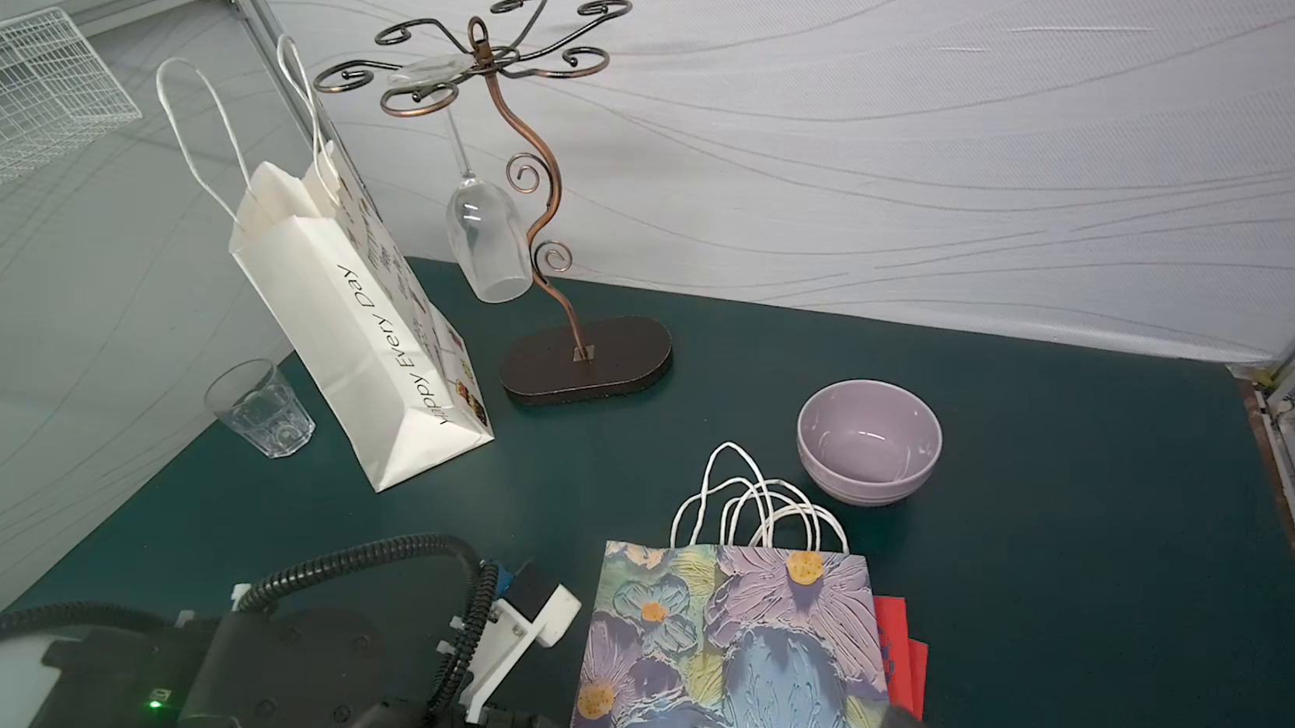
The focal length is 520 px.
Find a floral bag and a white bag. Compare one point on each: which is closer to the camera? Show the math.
Floral bag: pixel (731, 678), depth ≈ 36.7 cm
White bag: pixel (317, 254), depth ≈ 45.4 cm
Depths: 36.7 < 45.4
Closer to the camera: floral bag
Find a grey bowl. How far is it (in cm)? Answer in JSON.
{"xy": [866, 426], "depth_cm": 49.6}
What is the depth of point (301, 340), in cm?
47.4
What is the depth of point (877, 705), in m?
0.34
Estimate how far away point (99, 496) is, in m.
0.65
